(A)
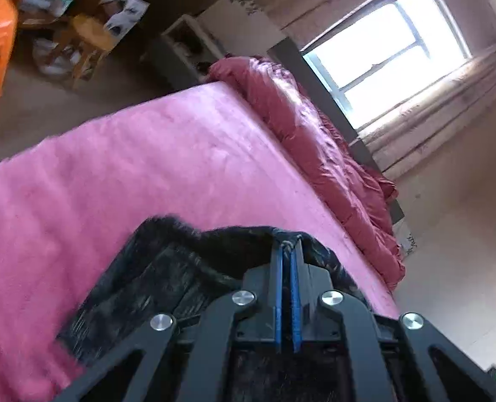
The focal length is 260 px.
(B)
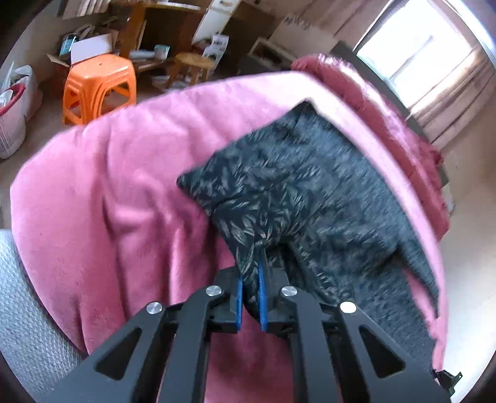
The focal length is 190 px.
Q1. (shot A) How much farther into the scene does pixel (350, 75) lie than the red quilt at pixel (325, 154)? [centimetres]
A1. 55 cm

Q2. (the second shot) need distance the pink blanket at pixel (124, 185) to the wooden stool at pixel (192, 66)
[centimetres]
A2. 98 cm

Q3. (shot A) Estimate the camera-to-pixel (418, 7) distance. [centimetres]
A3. 137 cm

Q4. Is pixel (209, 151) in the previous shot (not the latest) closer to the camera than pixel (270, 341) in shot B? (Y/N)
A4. N

